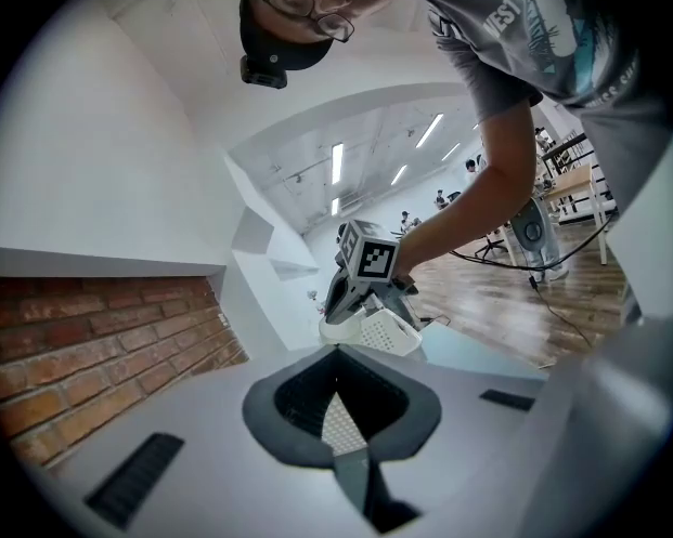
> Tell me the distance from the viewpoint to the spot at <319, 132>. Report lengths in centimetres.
Around 210.6 centimetres
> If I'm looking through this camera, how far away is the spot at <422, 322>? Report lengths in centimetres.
Around 198.0 centimetres
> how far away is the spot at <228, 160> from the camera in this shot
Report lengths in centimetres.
Around 72.9 centimetres
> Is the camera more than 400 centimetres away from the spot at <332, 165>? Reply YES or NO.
NO
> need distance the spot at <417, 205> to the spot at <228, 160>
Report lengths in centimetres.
Around 555.0 centimetres
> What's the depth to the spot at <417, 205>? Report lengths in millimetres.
Around 4915 millimetres
